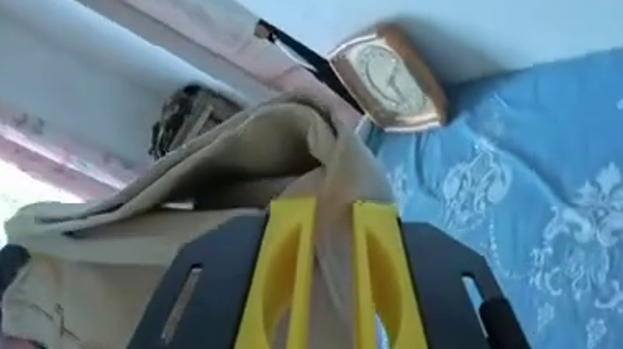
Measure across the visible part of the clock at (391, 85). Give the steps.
True size ≈ 36.5 cm
Edge pixels: (355, 36), (424, 128)
Apparent size = √((424 - 355)² + (128 - 36)²) = 115 px
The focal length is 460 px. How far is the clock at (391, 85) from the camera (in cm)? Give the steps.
Depth = focal length · true size / apparent size = 460 · 36.5 / 115 = 146.0 cm
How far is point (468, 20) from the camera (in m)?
1.086
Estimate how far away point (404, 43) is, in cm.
127.2
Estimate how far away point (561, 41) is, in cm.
96.9
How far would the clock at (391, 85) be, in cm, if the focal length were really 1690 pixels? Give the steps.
Depth = focal length · true size / apparent size = 1690 · 36.5 / 115 = 536.4 cm
